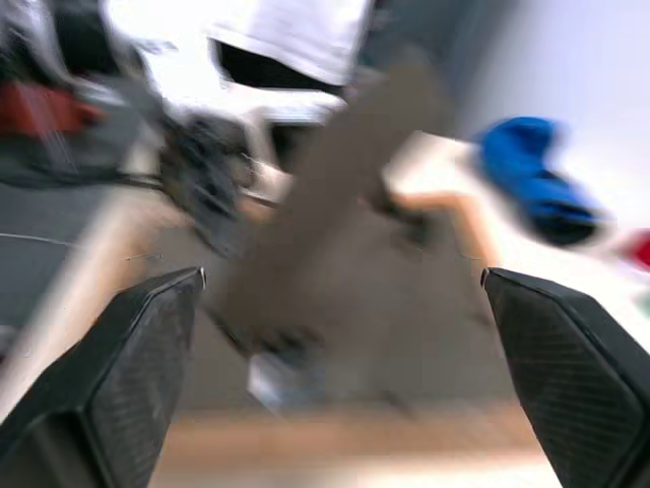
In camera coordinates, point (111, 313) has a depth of 7 cm.
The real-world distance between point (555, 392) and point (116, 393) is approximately 7 cm.
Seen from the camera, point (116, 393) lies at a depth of 6 cm.
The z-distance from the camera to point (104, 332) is 6 cm.
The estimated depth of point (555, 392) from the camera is 7 cm.
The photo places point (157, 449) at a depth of 7 cm.
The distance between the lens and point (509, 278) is 9 cm.
